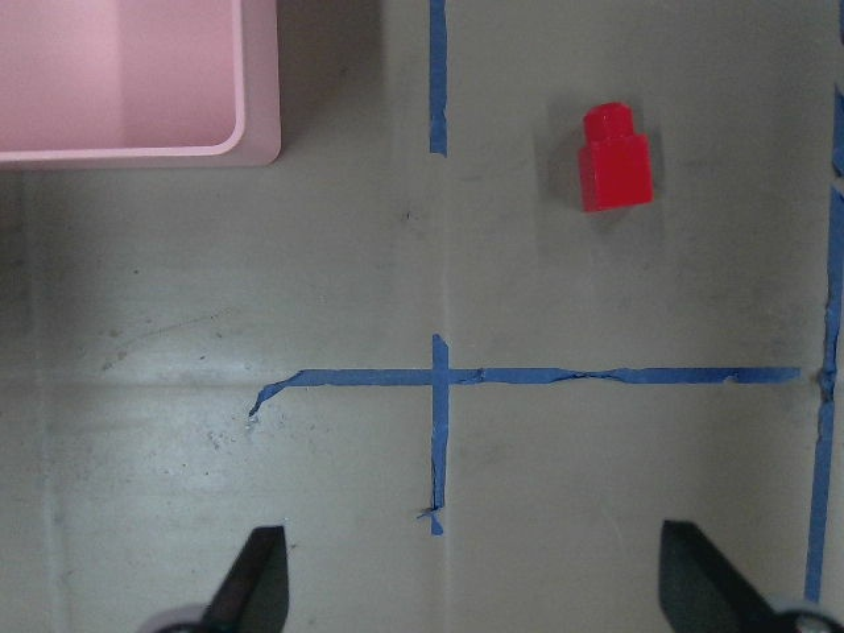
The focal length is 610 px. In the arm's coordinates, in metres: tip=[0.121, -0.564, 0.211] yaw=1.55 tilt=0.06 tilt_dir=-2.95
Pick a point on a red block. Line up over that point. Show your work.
Red block: pixel (615, 158)
Where the gripper would land: (450, 392)
Error right in the image ≈ 0.090 m
Error up in the image ≈ 0.132 m
Image right, in the arm's axes = (cos(yaw), sin(yaw)) = (cos(1.55), sin(1.55)) = (0.021, 1.000)
Image up, in the arm's axes = (-sin(yaw), cos(yaw)) = (-1.000, 0.021)
Move = error right × image right + error up × image up = 0.090 × (0.021, 1.000) + 0.132 × (-1.000, 0.021) = (-0.130, 0.093) m
Target = tip + move = (0.121, -0.564) + (-0.130, 0.093) = (-0.009, -0.471) m
Distance to move = √((-0.130)² + 0.093²) = 0.160 m
Lined up already (within 0.02 m)? 0.160 ≥ 0.02, so no
